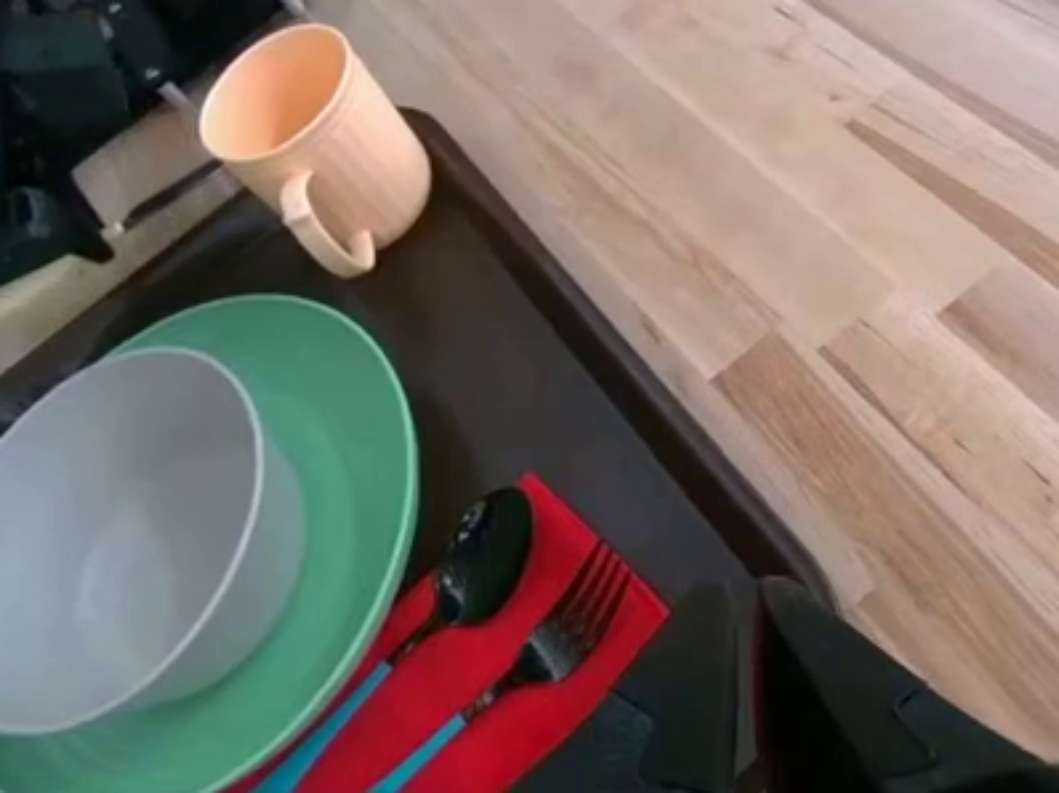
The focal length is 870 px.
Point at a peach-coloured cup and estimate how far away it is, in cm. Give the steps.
Position in the image: (309, 142)
Endpoints: (265, 200), (379, 89)
Size in pixels = sqrt((379 - 265)^2 + (200 - 89)^2) = 159 px
Real size ≈ 7.8 cm
Distance = focal length * real size / size in pixels = 870 * 7.8 / 159 = 42.7 cm
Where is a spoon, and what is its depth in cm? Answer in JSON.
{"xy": [482, 568], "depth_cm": 35.2}
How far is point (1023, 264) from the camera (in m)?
0.363
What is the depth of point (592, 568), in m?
0.353
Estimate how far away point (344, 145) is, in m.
0.411
